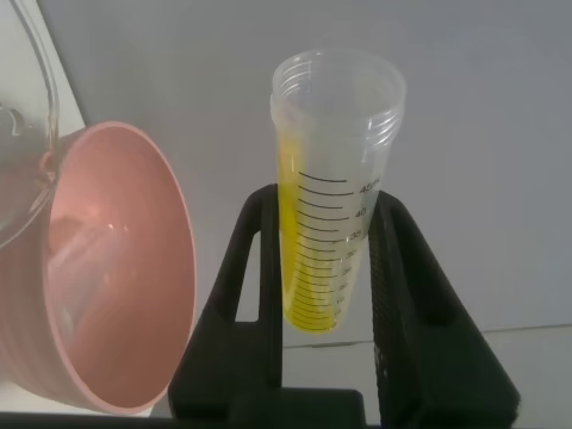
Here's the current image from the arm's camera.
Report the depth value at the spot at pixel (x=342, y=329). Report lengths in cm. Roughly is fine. About 38 cm.
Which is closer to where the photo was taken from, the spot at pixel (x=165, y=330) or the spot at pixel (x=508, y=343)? The spot at pixel (x=165, y=330).
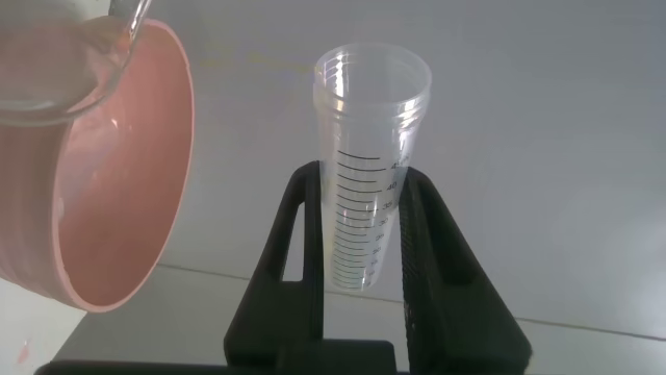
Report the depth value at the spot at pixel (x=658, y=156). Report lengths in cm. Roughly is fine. About 30 cm.
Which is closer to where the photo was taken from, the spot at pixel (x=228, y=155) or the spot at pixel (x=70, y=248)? The spot at pixel (x=70, y=248).
